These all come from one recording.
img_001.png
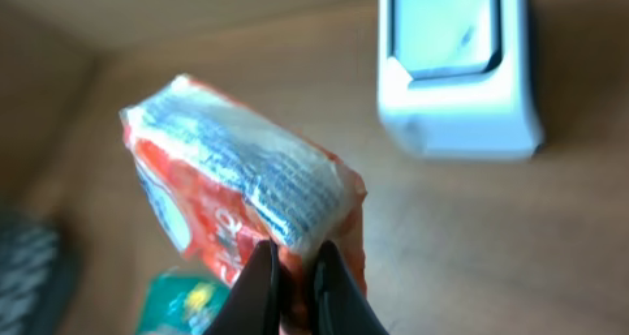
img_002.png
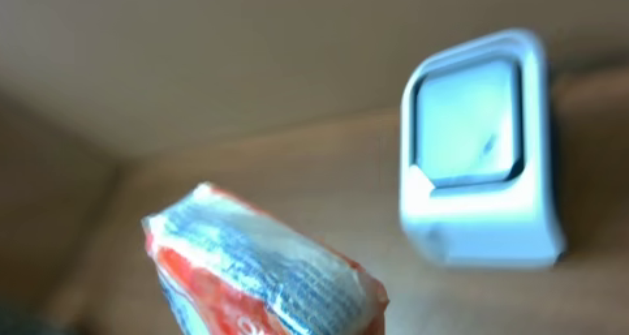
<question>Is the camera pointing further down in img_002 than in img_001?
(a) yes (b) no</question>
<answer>b</answer>
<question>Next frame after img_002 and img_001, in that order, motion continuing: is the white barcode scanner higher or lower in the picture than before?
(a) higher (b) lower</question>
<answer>a</answer>
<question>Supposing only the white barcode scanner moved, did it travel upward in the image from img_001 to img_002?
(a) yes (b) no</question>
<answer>b</answer>
